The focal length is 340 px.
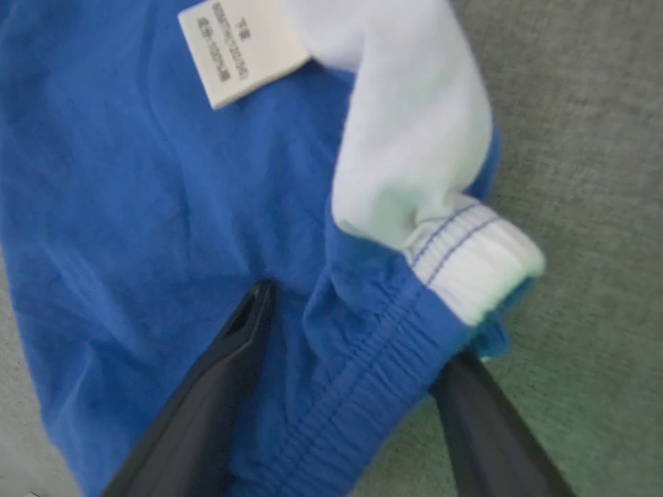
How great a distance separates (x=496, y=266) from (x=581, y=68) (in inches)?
2.07

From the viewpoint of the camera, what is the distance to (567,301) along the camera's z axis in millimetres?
81

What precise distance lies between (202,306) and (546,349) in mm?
96

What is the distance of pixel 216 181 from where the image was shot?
9.4 cm

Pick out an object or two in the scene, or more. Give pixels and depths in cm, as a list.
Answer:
- pale strip [426, 120]: 6.6 cm

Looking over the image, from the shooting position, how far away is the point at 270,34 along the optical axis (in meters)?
0.080

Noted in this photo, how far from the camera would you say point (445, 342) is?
70 millimetres

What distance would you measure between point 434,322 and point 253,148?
6.3cm

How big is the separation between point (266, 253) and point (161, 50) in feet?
0.217

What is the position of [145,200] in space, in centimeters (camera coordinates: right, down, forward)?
(-5.8, -1.5, 10.5)

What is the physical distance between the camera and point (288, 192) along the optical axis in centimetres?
9.1

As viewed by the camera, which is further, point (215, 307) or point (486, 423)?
point (215, 307)

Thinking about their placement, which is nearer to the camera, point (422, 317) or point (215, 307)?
point (422, 317)

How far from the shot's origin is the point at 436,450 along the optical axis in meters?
0.098

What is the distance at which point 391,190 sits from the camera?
0.221 feet

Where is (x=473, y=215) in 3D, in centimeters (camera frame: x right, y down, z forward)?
(2.9, -0.7, 6.9)

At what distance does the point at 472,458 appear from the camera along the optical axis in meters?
0.061
